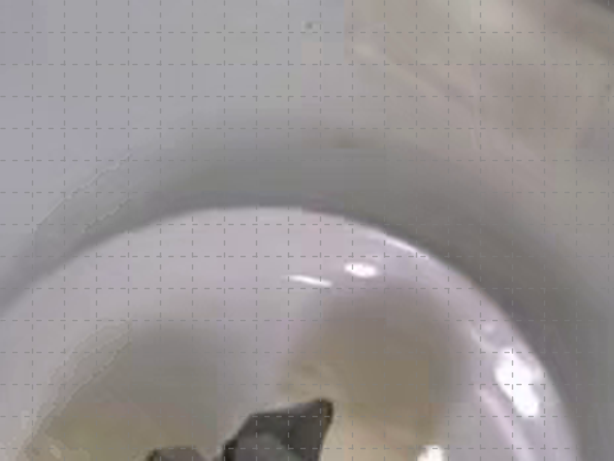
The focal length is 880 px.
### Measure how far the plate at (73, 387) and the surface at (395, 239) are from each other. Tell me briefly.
They're about 165 millimetres apart.

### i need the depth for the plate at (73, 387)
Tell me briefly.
It's 433 millimetres away.

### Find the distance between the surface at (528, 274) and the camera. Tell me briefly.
The camera is 442 millimetres from the surface at (528, 274).

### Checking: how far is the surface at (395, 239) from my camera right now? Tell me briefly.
The surface at (395, 239) sits about 418 millimetres away.

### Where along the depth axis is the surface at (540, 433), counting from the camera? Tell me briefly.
421 millimetres.

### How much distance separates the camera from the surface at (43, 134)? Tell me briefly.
Depth: 446 millimetres.

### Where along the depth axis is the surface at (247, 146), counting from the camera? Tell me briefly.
About 445 millimetres from the camera.

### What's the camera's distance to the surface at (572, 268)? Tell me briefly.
The camera is 442 millimetres from the surface at (572, 268).

